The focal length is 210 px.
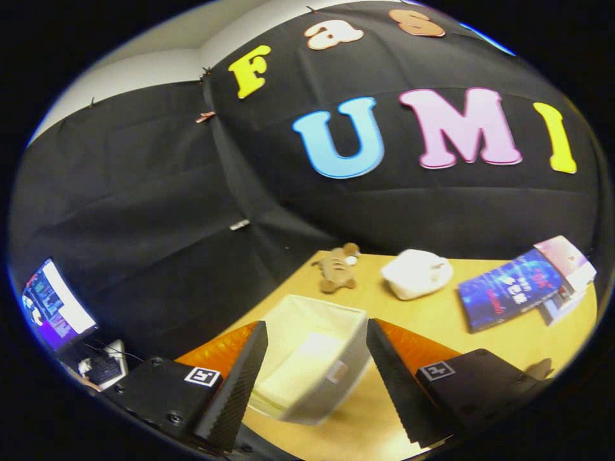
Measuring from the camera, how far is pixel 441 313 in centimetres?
40.5

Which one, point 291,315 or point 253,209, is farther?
point 253,209

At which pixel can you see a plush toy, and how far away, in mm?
(338, 267), 673 mm

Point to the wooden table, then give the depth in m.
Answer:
(448,320), 0.374 m

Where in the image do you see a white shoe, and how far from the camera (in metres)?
[416, 273], 0.454 metres

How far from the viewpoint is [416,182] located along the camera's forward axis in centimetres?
62.3

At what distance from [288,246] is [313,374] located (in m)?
0.850

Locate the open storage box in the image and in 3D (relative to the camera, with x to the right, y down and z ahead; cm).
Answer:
[311, 365], at (0.5, 36.8, 40.4)

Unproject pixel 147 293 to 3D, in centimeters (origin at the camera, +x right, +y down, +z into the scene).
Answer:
(-72.7, 31.2, 69.9)

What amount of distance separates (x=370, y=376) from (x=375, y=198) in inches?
25.83

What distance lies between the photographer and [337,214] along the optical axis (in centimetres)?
88.4

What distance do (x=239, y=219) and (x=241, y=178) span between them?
259 mm

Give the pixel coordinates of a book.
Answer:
[509,289]

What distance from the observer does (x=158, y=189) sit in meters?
0.809

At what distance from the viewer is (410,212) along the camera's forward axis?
2.259ft

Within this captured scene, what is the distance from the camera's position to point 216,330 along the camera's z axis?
92.2 cm

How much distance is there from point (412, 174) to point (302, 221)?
0.586 metres

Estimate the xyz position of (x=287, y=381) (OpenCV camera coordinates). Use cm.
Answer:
(-5.1, 40.7, 37.0)

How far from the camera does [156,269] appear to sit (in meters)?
0.758

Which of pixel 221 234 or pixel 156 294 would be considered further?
pixel 221 234

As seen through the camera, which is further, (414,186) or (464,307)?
(414,186)

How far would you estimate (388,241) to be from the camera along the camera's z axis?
804mm
